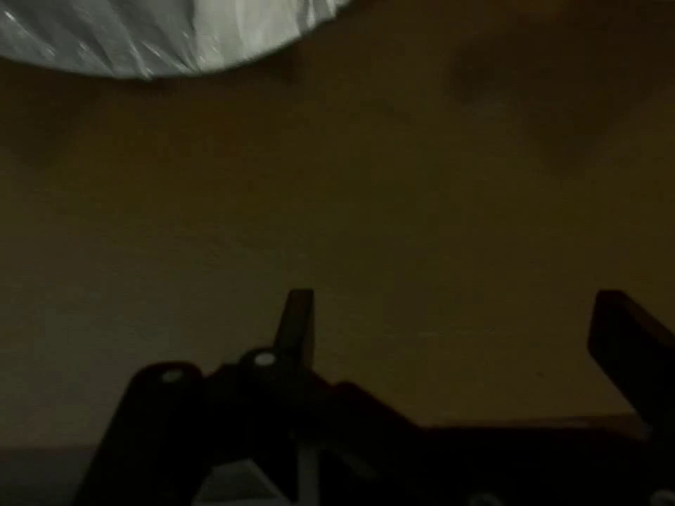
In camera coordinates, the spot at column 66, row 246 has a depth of 0.333 metres.
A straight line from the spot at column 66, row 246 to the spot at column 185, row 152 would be 0.096 metres long.
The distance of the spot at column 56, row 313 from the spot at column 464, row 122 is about 0.299 metres.
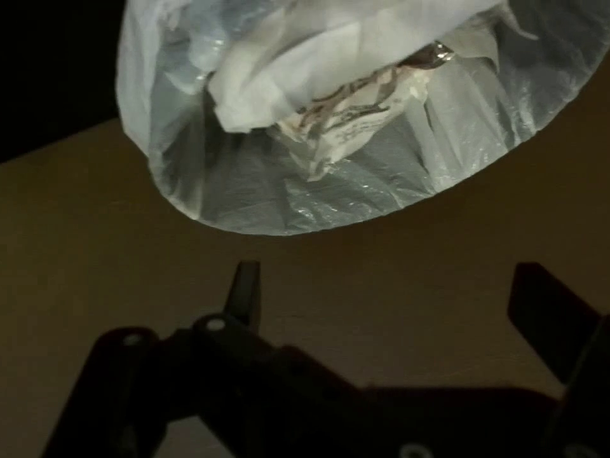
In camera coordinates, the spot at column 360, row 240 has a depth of 0.440 metres.
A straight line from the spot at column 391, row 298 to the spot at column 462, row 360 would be 0.086 metres long.
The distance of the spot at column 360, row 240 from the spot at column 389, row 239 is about 0.028 metres.
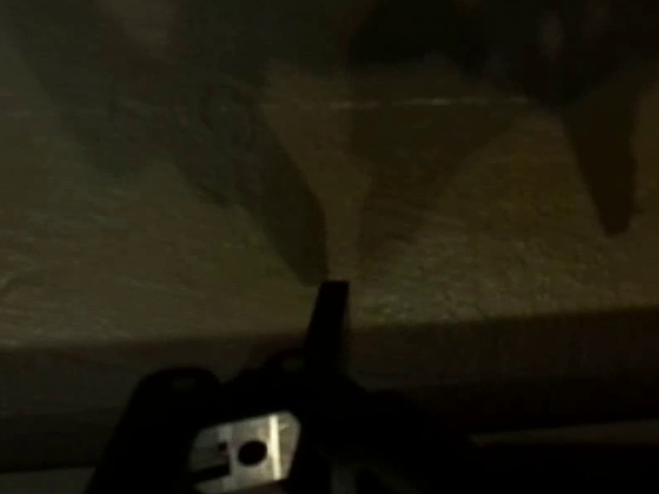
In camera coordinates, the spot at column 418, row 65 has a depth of 0.144 metres.
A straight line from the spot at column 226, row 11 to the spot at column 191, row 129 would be 0.028 metres long.
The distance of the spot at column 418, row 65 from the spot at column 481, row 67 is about 0.016 metres.
